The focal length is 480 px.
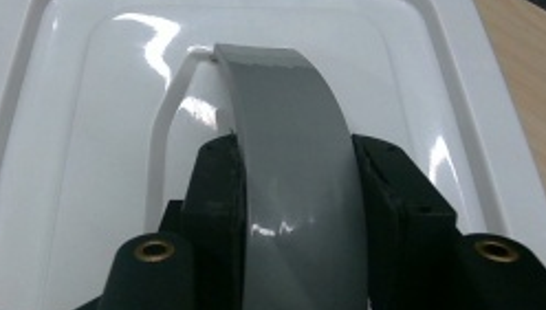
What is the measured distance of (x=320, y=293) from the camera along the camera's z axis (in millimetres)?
83

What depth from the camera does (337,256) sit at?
0.09m

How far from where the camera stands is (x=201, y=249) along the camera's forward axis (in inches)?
2.96

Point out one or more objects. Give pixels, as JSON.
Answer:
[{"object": "arched grey strap handle", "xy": [274, 86]}]

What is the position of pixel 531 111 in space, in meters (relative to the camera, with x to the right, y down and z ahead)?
(0.170, -0.029, 0.319)

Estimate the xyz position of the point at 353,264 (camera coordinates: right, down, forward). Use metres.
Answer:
(0.014, 0.019, 0.085)

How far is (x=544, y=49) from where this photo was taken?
0.35 m

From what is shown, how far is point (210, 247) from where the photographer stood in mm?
75

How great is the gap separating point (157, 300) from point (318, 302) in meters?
0.03

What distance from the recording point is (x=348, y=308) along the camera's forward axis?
0.273 feet

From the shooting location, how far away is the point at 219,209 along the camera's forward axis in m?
0.08

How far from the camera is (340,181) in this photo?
0.09 metres

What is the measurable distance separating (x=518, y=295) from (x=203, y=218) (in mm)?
45
